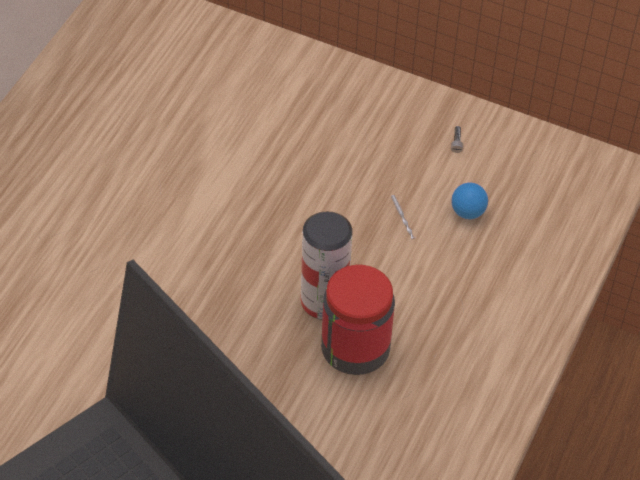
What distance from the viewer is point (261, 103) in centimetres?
207.6

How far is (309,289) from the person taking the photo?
6.036 ft

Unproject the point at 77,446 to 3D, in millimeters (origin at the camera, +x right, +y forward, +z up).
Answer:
(-252, 1756, -215)

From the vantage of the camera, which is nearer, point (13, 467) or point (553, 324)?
point (13, 467)

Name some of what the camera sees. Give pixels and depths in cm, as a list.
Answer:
- ball (469, 200): 194.0 cm
- can (323, 256): 178.3 cm

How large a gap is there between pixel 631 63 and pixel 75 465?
1.051 meters

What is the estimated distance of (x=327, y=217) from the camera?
70.71 inches

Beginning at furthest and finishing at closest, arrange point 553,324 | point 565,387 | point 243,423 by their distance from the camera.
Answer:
point 565,387
point 553,324
point 243,423

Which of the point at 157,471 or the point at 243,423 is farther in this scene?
the point at 157,471

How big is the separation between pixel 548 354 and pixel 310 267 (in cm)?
28.3

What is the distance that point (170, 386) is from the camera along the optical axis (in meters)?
1.680

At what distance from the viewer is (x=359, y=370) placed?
1821mm

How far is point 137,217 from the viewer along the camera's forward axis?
1961 mm

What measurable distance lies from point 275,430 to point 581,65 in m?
1.045

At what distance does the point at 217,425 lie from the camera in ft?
5.370

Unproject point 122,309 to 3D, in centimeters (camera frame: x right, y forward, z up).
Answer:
(-19.9, 169.8, -7.0)

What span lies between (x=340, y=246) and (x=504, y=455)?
279 millimetres

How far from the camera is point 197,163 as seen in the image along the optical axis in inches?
79.28
